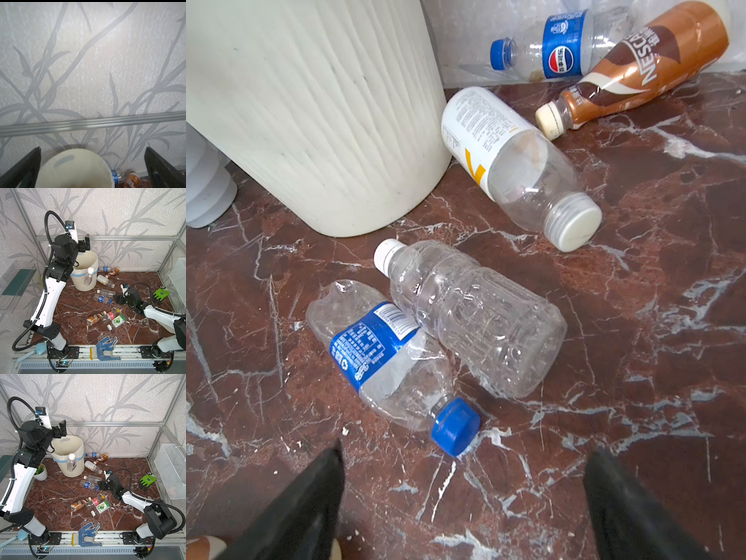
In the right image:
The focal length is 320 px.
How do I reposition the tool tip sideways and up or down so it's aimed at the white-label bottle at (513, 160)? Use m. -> right by 0.046 m, up by 0.055 m
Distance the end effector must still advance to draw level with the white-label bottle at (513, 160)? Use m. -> 0.208 m
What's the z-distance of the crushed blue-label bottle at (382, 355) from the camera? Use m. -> 0.230 m
